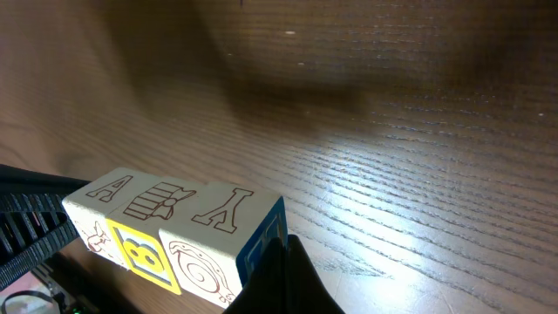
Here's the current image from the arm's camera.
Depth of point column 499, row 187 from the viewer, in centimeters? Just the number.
12.4
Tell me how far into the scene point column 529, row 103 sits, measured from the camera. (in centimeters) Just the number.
11.2
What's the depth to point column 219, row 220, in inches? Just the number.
3.6
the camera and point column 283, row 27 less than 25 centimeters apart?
yes
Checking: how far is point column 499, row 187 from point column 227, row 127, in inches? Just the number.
6.1
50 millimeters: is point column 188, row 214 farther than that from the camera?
yes
